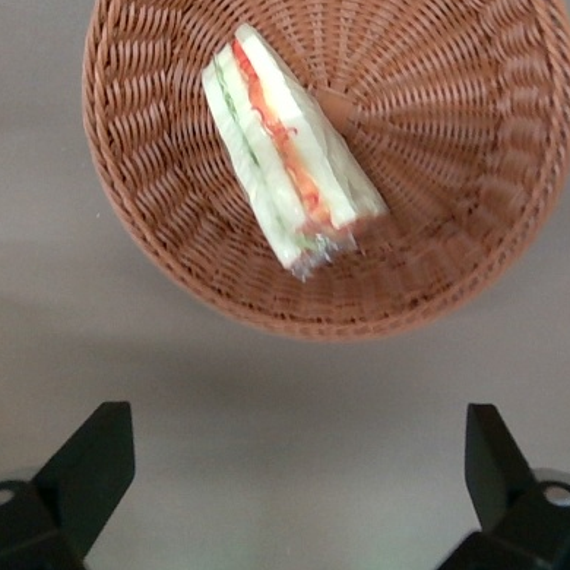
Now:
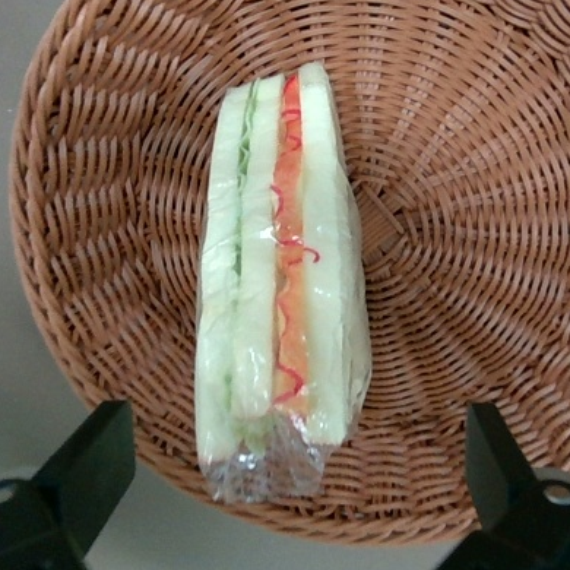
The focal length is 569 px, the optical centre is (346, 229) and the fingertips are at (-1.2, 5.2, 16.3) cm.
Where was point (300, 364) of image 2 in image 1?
[311, 188]
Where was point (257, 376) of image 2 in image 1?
[293, 207]
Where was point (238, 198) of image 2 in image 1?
[237, 125]
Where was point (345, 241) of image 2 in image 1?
[308, 114]
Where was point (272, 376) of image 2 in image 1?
[300, 202]
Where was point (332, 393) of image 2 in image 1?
[336, 193]
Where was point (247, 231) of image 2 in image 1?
[251, 139]
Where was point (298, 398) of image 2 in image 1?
[320, 204]
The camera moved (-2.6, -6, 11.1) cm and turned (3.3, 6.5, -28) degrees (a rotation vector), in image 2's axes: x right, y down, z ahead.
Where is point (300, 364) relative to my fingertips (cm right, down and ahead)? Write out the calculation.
In image 1: (311, 188)
Lens distortion: small
Without the rotation = (311, 188) rotated by (-3.3, -6.5, 28) degrees = (264, 192)
Shift in y = 192 - 364 = -172 px
Pixels from centre = 192 - 229 = -37 px
Depth = (focal length × move down - pixels from centre × move ahead) / shift = (569 × (-6) - (-37) × 11.1) / (-172) = (-3414 - (-410.7)) / (-172) = -3003.3 / (-172) = 17.5 cm
Right of the camera = (x - centre x) × depth / focal length = (300 - 346) × 17.5 / 569 = -1.4 cm
Down from the camera = (y - centre y) × depth / focal length = (364 - 229) × 17.5 / 569 = 4.2 cm
From the fingertips = (right, down, depth) - fingertips = (-1.4, 4.2, 17.5) - (-1.2, 5.2, 16.3) = (-0.2, -1.0, 1.2) cm
Between the fingers? maybe
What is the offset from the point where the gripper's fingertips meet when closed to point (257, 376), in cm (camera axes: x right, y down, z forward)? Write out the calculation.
In image 1: (293, 207)
Lens distortion: small
Without the rotation = (293, 207) rotated by (-3.3, -6.5, 28) degrees = (239, 200)
Shift in y = 200 - 376 = -176 px
Pixels from centre = 200 - 229 = -29 px
Depth = (focal length × move down - pixels from centre × move ahead) / shift = (569 × (-6) - (-29) × 11.1) / (-176) = (-3414 - (-321.9)) / (-176) = -3092.1 / (-176) = 17.6 cm
Right of the camera = (x - centre x) × depth / focal length = (257 - 346) × 17.6 / 569 = -2.8 cm
Down from the camera = (y - centre y) × depth / focal length = (376 - 229) × 17.6 / 569 = 4.5 cm
From the fingertips = (right, down, depth) - fingertips = (-2.8, 4.5, 17.6) - (-1.2, 5.2, 16.3) = (-1.6, -0.7, 1.3) cm
Between the fingers? maybe
